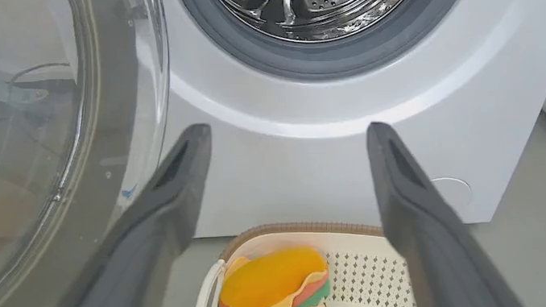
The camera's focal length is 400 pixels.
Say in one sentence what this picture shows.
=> A two-fingered gripper is in front of a front-loading washing machine with its door open, above a cream basket with a colourful item in it.
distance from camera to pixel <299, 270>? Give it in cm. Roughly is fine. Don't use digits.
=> Forty-eight centimetres
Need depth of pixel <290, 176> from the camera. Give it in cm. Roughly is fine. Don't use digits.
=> Fifty-eight centimetres
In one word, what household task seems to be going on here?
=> Laundry
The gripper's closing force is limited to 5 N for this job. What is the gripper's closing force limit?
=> The closing force limit is 5 N.
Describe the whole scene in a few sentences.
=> A white front-loading washing machine stands on a grey floor with its round, clear door swung open to the left. Below it is a cream basket with small holes, holding an orange-yellow item with some pink and green next to it. Two dark gripper fingers reach in from the bottom of the view.
